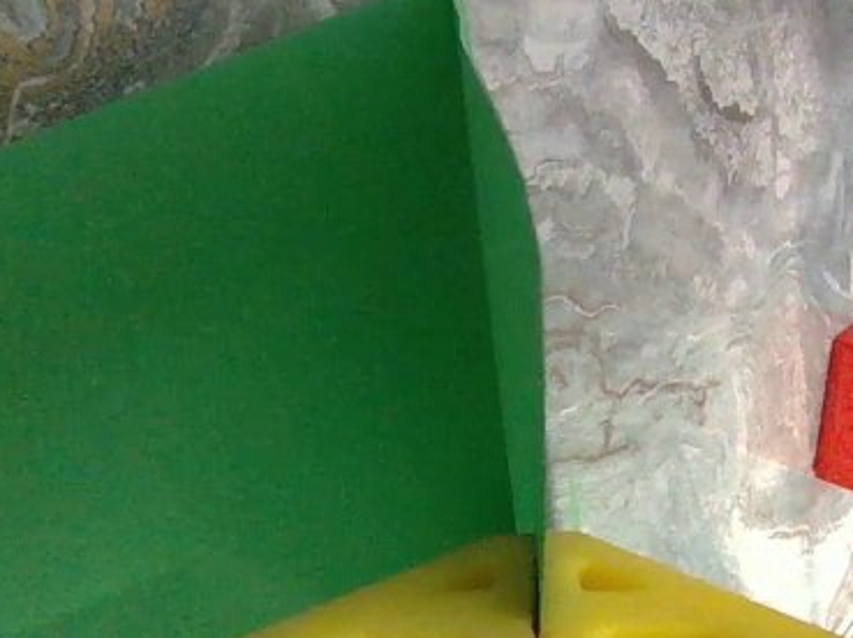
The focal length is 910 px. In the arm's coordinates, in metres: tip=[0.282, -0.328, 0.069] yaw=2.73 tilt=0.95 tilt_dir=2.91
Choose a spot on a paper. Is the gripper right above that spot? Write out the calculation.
Paper: pixel (211, 380)
Going straight down, the gripper lands at: (246, 446)
Error right in the image ≈ -0.003 m
Error up in the image ≈ 0.011 m
Image right, in the arm's axes = (cos(yaw), sin(yaw)) = (cos(2.73), sin(2.73)) = (-0.916, 0.400)
Image up, in the arm's axes = (-sin(yaw), cos(yaw)) = (-0.400, -0.916)
Move = error right * image right + error up * image up = -0.003 * (-0.916, 0.400) + 0.011 * (-0.400, -0.916) = (-0.002, -0.011) m
Goal = tip + move = (0.282, -0.328) + (-0.002, -0.011) = (0.280, -0.339) m
Distance to move = sqrt((-0.002)^2 + (-0.011)^2) = 0.011 m
Lined up (within 0.02 m)? 0.011 < 0.02, so yes
